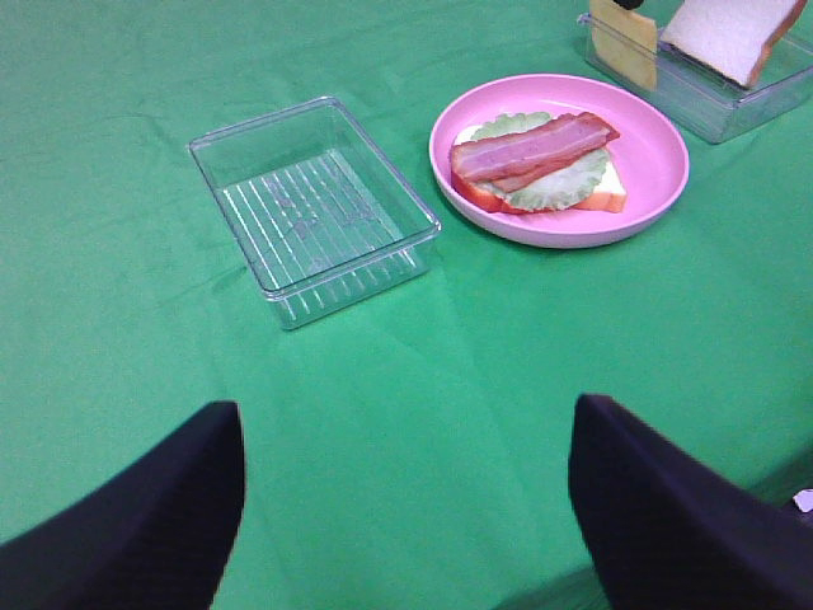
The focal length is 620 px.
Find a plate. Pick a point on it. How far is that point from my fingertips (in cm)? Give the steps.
Where the fingertips would meet: at (403, 442), depth ≈ 12.1 cm
Plate: at (651, 158), depth ≈ 54.0 cm
Forward = object depth - fingertip depth = 54.0 - 12.1 = 41.9 cm
Right of the fingertips ≈ 21.1 cm
Down from the fingertips ≈ -13.4 cm
Straight-line distance = √(forward² + right² + down²) = √(41.9² + 21.1² + (-13.4)²) = 48.8 cm
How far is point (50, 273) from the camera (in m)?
0.485
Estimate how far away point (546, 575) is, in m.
0.336
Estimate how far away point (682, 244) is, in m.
0.489
